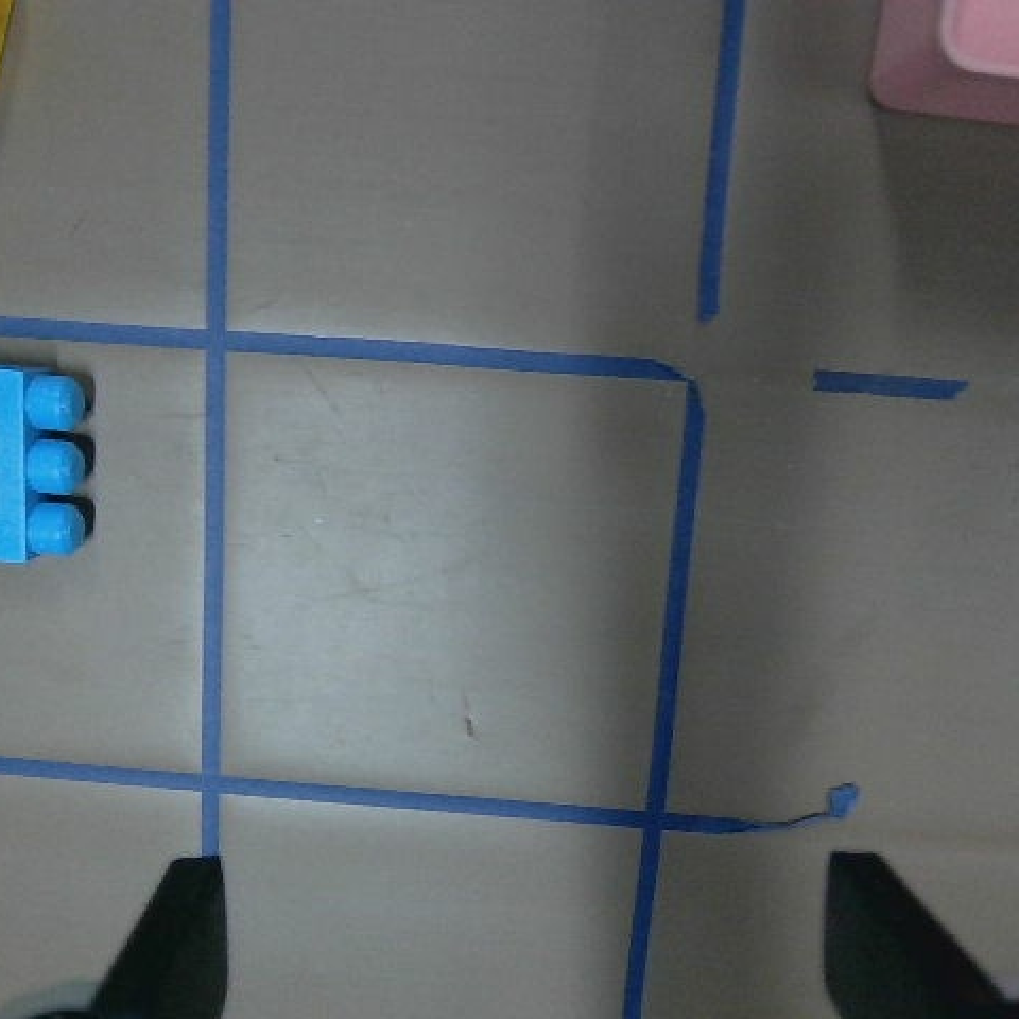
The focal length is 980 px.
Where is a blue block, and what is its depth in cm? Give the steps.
Position in the image: (11, 461)
Edges: (15, 368), (15, 561)
Span in the image = 561 - 368 = 193 px
Physical span ≈ 9.4 cm
Distance = focal length · physical span / span in the image = 980 · 9.4 / 193 = 47.7 cm
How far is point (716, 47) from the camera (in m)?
0.456
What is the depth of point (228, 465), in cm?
50.2
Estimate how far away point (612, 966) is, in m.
0.544
